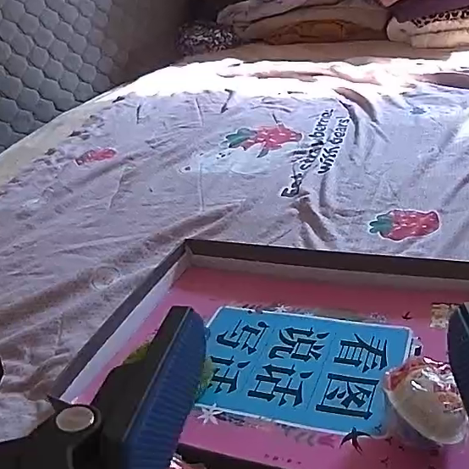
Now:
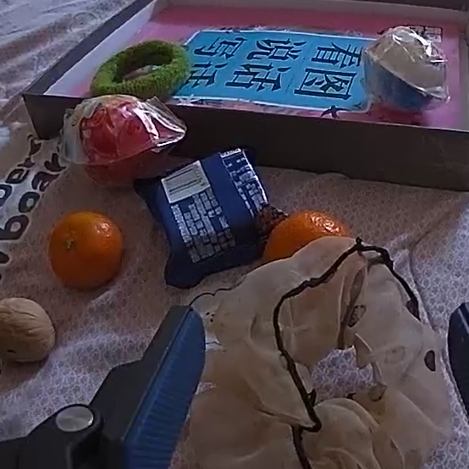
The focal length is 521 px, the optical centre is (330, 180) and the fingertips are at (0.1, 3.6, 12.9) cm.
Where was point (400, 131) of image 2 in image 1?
out of view
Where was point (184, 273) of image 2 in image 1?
out of view
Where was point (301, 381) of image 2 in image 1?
out of view
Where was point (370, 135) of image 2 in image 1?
out of view
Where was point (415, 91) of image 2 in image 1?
[431, 441]
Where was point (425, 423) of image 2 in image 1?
out of view
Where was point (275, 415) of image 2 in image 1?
out of view
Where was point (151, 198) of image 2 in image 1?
out of view
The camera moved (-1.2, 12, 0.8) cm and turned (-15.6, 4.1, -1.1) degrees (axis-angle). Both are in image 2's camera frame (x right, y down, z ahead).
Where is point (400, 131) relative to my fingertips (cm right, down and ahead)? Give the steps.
Same point in image 1: out of view, so can't triangulate
Depth by eye ≈ 26.7 cm
Right of the camera = (x − centre x) × depth ÷ focal length = (400 − 330) × 26.7 ÷ 521 = 3.6 cm
Down from the camera = (y − centre y) × depth ÷ focal length = (131 − 180) × 26.7 ÷ 521 = -2.5 cm
Offset = (right, down, depth) − fingertips = (3.6, -2.5, 26.7) − (0.1, 3.6, 12.9) = (3.5, -6.1, 13.8) cm
Between the fingers? no
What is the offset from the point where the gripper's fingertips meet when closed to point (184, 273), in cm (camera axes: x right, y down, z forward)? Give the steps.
Same point in image 1: out of view, so can't triangulate
Depth by eye ≈ 22.7 cm
Right of the camera ≈ -6.6 cm
Down from the camera ≈ 4.2 cm
Offset = (right, down, depth) − fingertips = (-6.6, 4.2, 22.7) − (0.1, 3.6, 12.9) = (-6.7, 0.6, 9.8) cm
Between the fingers? no
